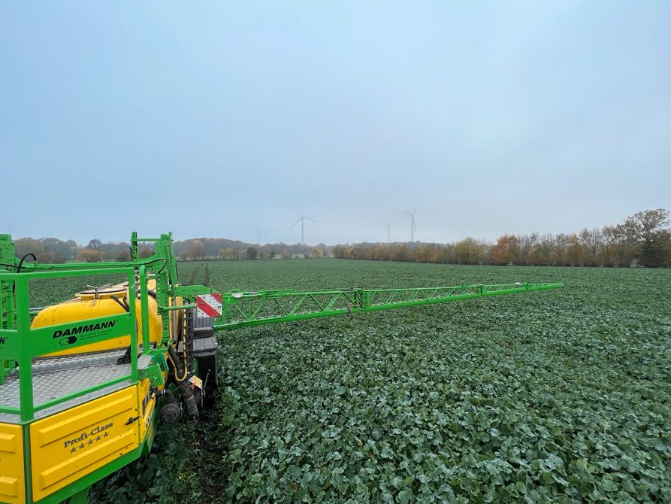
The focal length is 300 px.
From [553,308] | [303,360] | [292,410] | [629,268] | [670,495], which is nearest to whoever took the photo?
[670,495]

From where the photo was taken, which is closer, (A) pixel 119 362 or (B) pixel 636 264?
(A) pixel 119 362

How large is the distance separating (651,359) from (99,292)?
12021 mm

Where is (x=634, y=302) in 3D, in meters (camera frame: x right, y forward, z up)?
(14.43, 14.65, -2.47)

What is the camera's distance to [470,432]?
4606 millimetres

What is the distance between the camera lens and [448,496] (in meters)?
3.45

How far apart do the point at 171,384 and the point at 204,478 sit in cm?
144

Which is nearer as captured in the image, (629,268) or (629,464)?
(629,464)

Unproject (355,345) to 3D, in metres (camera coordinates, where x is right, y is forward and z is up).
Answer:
(0.56, 8.58, -2.71)

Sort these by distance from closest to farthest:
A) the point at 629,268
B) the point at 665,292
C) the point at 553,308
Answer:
the point at 553,308 < the point at 665,292 < the point at 629,268

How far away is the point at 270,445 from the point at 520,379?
5218 mm

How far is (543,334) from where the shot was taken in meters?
9.58

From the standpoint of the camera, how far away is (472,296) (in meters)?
11.8

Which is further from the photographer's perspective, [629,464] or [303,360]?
[303,360]

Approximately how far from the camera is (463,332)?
392 inches

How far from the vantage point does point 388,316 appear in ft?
39.5

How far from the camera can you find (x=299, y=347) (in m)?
8.49

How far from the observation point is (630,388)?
6.02 metres

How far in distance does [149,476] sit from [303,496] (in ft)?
7.22

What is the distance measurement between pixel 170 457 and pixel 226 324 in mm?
3440

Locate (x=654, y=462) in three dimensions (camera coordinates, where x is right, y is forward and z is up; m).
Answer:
(4.12, 3.88, -2.73)

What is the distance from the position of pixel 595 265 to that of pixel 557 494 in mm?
65478

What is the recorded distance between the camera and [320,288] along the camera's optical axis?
23403 millimetres
